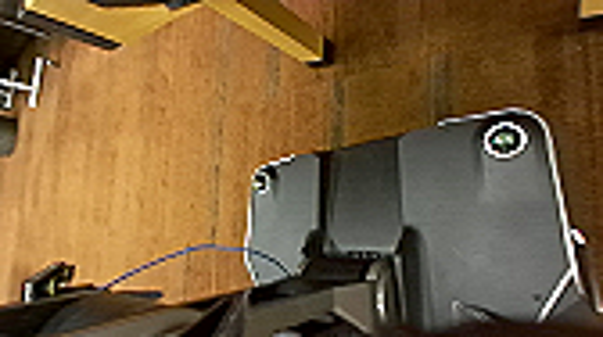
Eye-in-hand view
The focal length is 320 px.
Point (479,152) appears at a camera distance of 0.520 m.
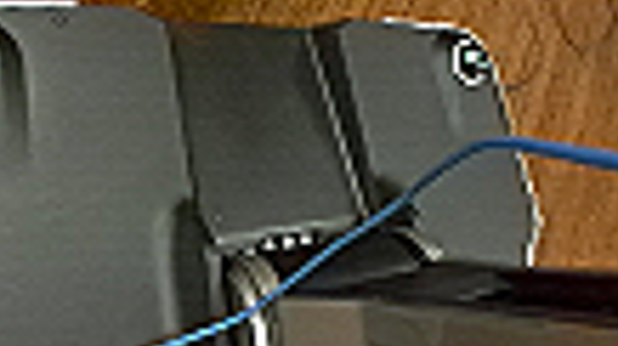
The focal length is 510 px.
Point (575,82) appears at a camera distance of 1.140 m.
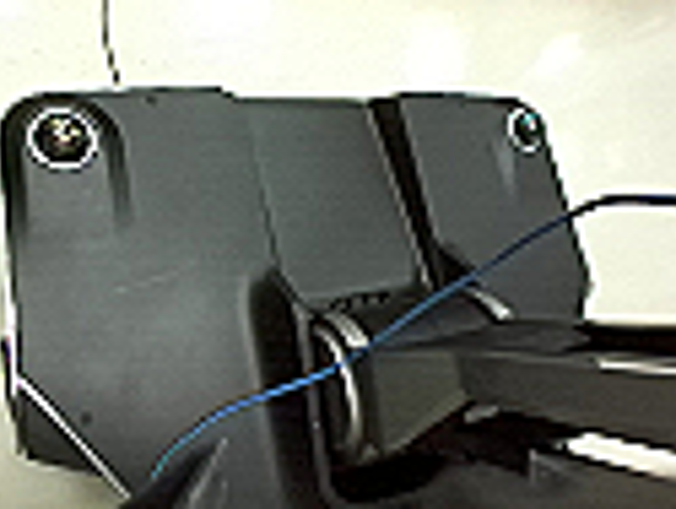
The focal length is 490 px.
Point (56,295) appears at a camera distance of 0.381 m.
